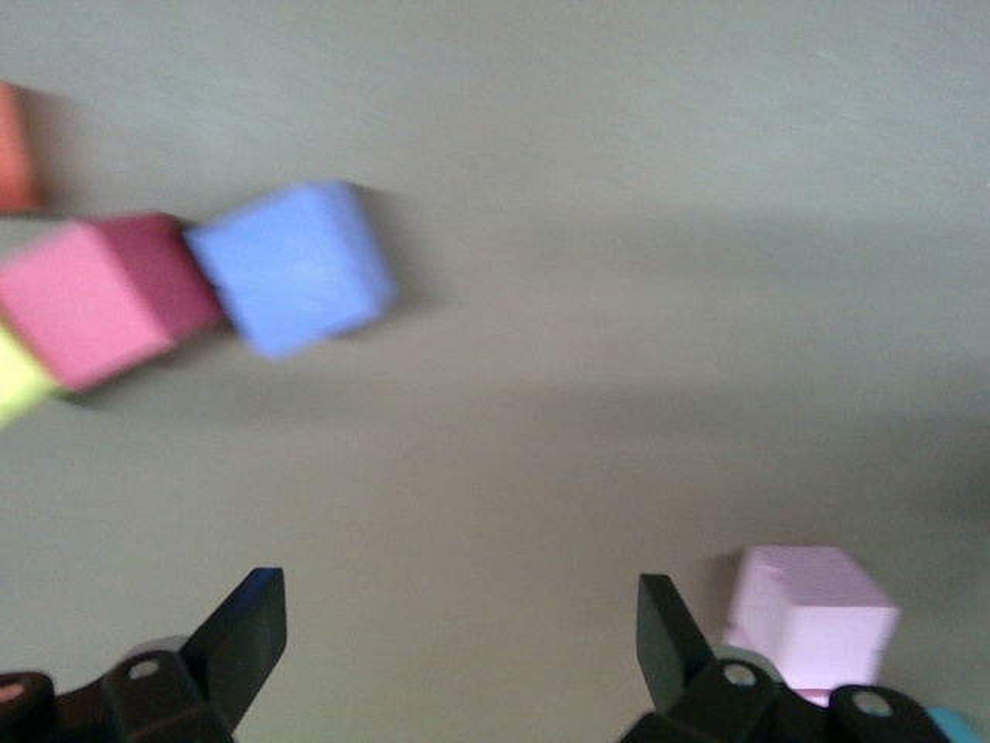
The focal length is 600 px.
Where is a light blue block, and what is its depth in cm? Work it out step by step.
Location: (294, 263)
Edge pixels: (264, 199), (323, 337)
Size in pixels = √((323 - 264)² + (337 - 199)²) = 150 px
Real size ≈ 6.4 cm
Distance from the camera = focal length · real size / size in pixels = 600 · 6.4 / 150 = 25.6 cm
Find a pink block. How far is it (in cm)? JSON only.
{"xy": [101, 294], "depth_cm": 26.8}
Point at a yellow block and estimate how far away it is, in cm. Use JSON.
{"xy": [25, 383], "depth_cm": 27.8}
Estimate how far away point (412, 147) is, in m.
0.305
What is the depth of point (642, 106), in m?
0.302
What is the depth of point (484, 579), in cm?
39.5
